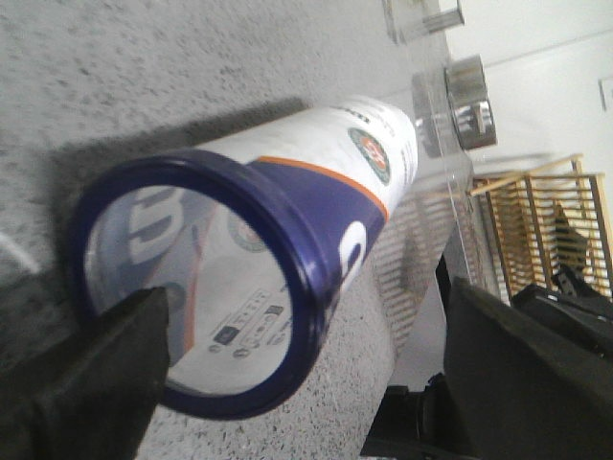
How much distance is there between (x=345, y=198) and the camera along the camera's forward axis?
0.15m

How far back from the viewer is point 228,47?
252 mm

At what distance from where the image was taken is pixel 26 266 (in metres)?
0.13

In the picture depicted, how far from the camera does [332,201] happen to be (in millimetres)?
142

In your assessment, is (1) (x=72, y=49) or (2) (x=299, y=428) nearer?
(1) (x=72, y=49)

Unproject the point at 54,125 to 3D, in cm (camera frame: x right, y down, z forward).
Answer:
(-7.9, -2.6, 14.8)

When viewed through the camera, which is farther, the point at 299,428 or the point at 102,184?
the point at 299,428

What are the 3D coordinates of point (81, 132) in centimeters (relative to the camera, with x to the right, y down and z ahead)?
(-7.5, -2.5, 15.7)

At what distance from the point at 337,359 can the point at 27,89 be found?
0.23 metres

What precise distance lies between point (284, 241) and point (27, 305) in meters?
0.08

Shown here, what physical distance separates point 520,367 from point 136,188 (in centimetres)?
9.6

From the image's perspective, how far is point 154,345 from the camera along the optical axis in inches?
3.87

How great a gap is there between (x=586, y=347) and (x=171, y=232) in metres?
0.31

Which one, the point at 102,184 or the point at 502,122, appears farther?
the point at 502,122

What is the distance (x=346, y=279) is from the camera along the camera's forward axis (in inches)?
5.44

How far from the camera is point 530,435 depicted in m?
0.08

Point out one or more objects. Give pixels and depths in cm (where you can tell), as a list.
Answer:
- metal tin [469, 96]
- wooden rack [546, 231]: 119.2 cm

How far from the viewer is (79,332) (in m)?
0.08
